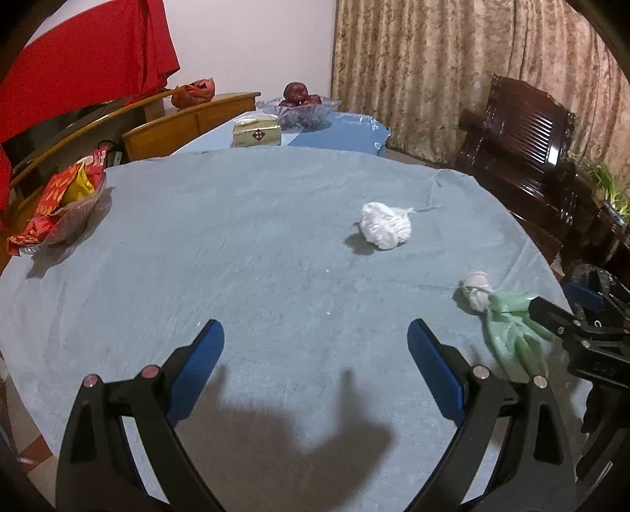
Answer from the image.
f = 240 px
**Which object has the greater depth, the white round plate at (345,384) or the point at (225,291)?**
No white round plate in view, so I can't say.

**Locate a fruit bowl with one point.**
(297,111)

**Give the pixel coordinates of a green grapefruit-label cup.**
There isn't a green grapefruit-label cup in this view.

